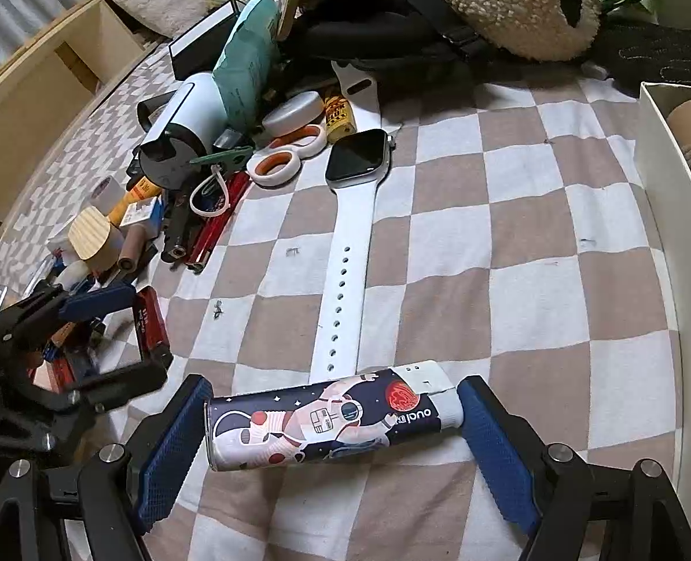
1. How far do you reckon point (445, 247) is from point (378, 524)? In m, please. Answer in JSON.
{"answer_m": 0.115}
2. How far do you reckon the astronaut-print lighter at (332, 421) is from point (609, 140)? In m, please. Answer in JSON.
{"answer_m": 0.196}
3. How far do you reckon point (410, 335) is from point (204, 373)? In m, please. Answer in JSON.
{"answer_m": 0.106}
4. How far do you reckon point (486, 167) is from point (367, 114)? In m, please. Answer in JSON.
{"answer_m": 0.103}
